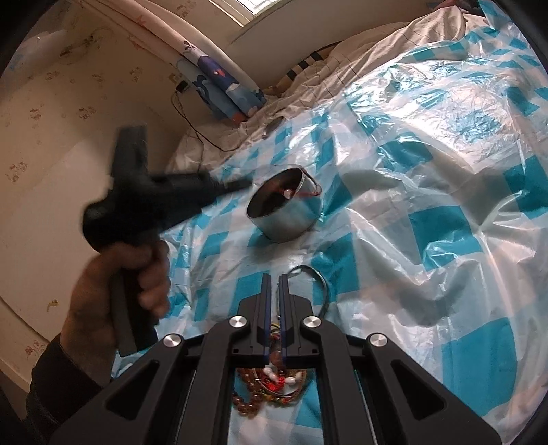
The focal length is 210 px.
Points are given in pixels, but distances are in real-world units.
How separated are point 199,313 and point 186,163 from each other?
66.9 cm

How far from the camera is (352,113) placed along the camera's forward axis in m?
0.326

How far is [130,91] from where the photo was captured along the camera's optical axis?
900 mm

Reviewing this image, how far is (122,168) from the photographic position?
13.5 cm

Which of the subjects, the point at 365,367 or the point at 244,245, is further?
the point at 244,245

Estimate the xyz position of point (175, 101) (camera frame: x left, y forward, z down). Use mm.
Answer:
(521, 868, -670)

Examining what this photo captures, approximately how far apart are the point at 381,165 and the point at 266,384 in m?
0.245

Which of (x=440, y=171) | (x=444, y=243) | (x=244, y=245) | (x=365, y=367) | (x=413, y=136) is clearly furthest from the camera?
(x=244, y=245)

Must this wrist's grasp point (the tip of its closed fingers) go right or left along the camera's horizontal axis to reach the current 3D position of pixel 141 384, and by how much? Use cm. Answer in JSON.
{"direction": "left", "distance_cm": 4.5}

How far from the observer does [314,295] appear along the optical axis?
18.5 centimetres

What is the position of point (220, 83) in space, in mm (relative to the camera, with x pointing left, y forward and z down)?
(236, 730, -633)

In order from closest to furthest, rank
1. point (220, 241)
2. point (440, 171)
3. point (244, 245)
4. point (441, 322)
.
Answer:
point (441, 322) → point (440, 171) → point (244, 245) → point (220, 241)

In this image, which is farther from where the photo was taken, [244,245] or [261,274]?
[244,245]

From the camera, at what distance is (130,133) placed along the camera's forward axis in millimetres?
147

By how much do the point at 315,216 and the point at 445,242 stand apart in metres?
0.168

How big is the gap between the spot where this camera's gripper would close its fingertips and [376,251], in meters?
0.087

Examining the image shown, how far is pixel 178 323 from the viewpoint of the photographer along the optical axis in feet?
1.052

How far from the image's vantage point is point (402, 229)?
0.152 metres

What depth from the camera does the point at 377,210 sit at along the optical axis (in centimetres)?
18.2

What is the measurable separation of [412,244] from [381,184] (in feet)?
0.253

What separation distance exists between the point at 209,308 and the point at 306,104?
0.648 metres

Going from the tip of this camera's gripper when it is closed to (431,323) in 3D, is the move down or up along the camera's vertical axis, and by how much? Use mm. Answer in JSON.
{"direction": "down", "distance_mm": 25}

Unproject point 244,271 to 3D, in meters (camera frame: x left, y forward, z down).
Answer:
(0.041, 0.275, 0.056)

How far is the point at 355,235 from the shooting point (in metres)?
0.180

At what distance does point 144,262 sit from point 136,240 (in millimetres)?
20

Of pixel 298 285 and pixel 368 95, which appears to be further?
pixel 368 95

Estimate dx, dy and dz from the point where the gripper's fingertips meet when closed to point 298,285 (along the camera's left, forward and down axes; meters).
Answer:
(-0.022, 0.075, 0.020)
